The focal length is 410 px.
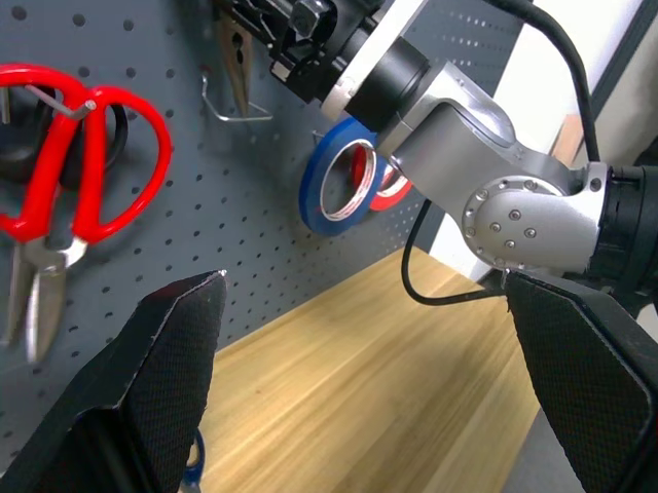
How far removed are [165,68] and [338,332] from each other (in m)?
0.32

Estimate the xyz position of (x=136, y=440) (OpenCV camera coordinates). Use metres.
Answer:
(-0.029, 0.029, 0.060)

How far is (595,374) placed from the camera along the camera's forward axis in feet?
0.22

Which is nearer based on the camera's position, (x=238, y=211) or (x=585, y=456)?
(x=585, y=456)

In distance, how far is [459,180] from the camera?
202mm

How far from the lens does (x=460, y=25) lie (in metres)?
0.45

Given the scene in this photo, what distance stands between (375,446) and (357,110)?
289mm

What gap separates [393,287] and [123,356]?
1.649ft

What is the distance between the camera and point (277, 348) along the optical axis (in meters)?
0.42

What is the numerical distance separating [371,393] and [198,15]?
0.35 m

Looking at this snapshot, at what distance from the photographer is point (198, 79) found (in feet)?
0.80

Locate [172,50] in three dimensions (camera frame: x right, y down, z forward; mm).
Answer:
(-88, -112, 225)

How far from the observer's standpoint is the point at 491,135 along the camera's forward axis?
19.0cm

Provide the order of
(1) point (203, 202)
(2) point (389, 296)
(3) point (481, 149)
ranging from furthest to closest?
(2) point (389, 296), (1) point (203, 202), (3) point (481, 149)

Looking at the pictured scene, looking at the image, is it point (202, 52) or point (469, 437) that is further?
point (469, 437)

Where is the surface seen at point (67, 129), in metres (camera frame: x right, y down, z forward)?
(-0.117, -0.053, 0.178)

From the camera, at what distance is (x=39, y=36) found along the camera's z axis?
179 mm

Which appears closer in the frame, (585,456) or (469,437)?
(585,456)

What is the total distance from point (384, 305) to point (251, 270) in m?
0.20

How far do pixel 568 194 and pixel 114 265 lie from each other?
27.4cm

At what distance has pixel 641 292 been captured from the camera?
195 mm

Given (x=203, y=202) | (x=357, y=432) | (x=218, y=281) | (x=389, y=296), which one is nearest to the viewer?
(x=218, y=281)

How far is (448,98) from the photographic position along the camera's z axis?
0.621ft
